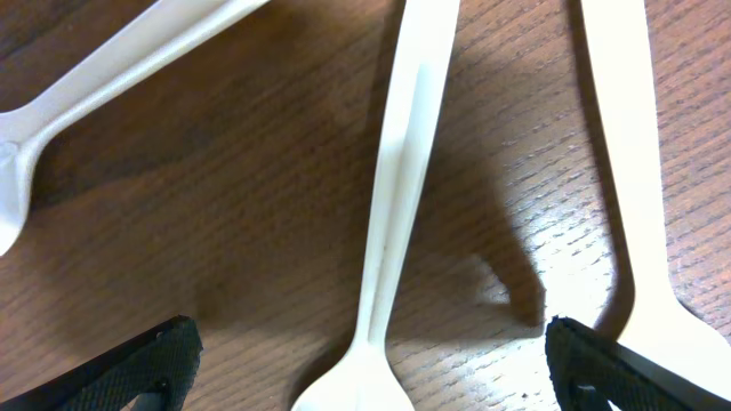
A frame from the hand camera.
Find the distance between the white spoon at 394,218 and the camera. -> about 9.1 cm
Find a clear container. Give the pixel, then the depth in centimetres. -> not in the image
